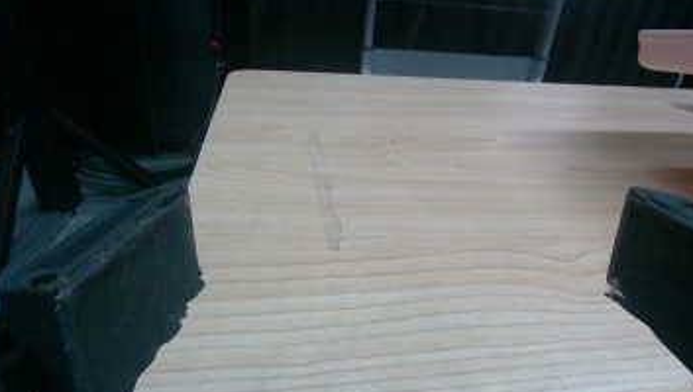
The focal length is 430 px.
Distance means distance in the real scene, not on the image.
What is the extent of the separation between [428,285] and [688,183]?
0.242 m

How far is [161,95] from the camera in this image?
1247mm

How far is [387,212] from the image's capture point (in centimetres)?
24.6

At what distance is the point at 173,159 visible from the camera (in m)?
1.314

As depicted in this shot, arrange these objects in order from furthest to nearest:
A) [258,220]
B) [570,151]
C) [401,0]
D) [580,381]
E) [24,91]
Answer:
[401,0], [24,91], [570,151], [258,220], [580,381]

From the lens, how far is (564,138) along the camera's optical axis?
35.6 cm

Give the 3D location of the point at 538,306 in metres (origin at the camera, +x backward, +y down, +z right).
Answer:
(-0.190, 0.050, 0.087)

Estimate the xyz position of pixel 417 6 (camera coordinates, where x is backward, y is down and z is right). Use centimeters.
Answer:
(-124.5, -56.4, 21.1)

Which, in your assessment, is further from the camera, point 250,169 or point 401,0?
point 401,0

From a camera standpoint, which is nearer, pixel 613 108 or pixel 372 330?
pixel 372 330

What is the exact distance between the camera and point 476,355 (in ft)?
0.546

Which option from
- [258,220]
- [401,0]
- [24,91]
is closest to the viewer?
[258,220]

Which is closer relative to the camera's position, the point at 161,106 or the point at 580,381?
the point at 580,381

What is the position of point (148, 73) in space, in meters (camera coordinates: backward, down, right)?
(-1.189, -0.340, -0.547)

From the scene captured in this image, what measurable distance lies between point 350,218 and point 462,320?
3.34 inches

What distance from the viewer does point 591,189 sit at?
0.284m

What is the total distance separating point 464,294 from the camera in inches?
7.65

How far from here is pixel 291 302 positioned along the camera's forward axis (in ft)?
0.605

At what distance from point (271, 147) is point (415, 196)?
0.109 m

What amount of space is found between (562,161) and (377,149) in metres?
0.141

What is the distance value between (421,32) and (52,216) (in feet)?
3.589

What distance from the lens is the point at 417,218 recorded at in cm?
24.3

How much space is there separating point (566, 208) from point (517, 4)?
1.225m
